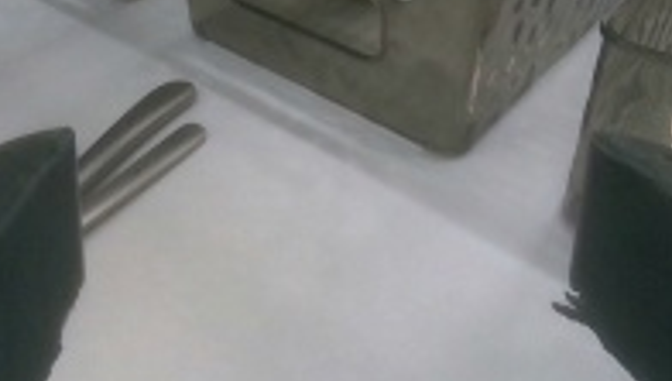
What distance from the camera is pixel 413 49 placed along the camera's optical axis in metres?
0.265

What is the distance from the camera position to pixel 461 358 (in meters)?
0.231

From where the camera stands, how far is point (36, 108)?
1.026 ft

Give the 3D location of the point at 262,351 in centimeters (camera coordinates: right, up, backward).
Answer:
(-2.3, -4.9, -23.1)

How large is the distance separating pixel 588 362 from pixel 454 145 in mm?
92

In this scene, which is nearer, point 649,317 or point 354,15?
point 649,317

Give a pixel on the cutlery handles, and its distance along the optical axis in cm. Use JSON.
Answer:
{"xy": [145, 121], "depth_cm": 29.9}

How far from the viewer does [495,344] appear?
235mm

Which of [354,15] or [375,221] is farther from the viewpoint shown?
[354,15]

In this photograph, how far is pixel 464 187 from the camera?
28.1 centimetres

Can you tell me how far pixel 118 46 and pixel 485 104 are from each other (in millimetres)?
176

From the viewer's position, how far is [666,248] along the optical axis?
0.087 meters

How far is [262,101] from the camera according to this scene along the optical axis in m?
0.317

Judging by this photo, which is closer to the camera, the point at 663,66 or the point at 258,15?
the point at 663,66

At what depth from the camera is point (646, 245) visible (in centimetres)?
9.0

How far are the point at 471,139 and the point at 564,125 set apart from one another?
0.043 metres

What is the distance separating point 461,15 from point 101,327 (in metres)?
0.154

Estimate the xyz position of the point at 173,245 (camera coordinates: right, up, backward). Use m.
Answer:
(-0.057, -0.019, -0.260)
